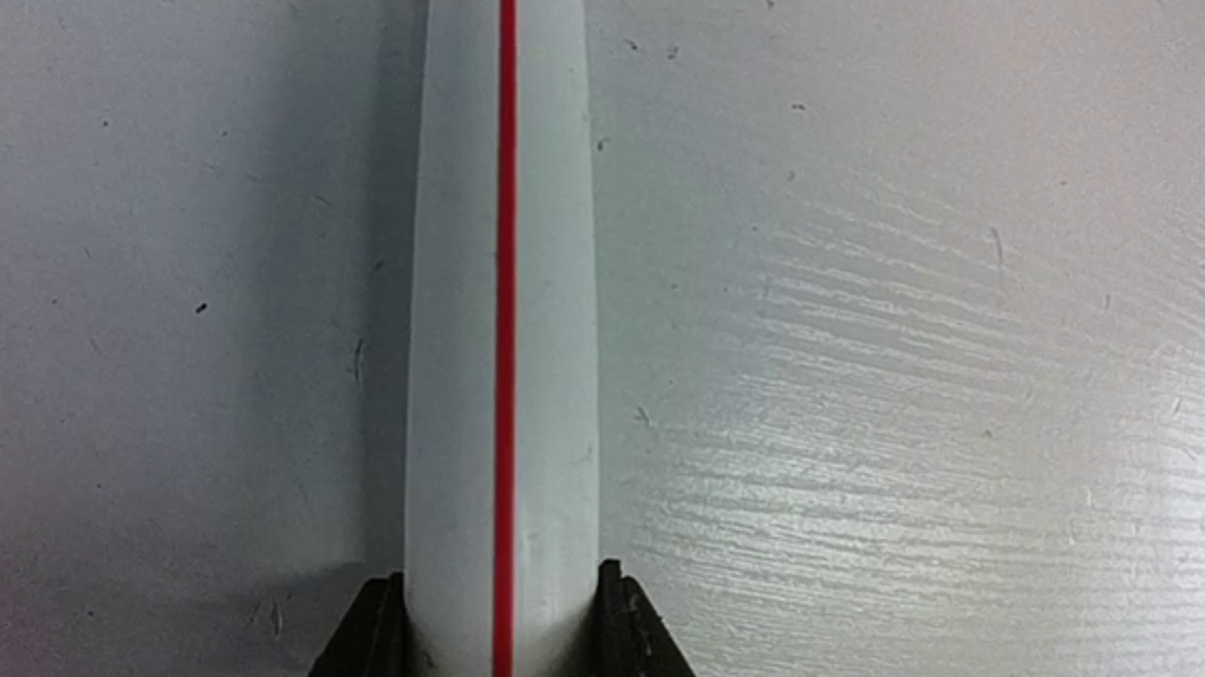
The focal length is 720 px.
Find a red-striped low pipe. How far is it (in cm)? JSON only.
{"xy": [499, 552], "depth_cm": 8.7}
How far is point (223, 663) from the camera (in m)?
0.091
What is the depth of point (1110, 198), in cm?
12.0
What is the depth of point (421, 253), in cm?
11.0
